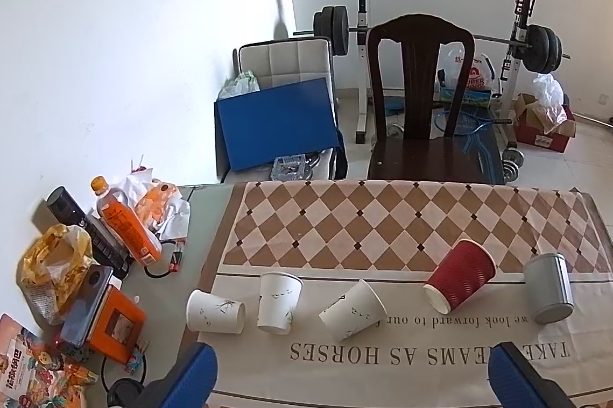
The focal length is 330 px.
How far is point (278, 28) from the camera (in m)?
1.689
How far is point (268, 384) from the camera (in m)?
0.493
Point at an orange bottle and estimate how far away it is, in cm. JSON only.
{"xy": [119, 216], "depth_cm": 51.6}
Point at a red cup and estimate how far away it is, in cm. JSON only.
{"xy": [466, 270], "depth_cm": 51.6}
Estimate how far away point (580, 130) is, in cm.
217.2
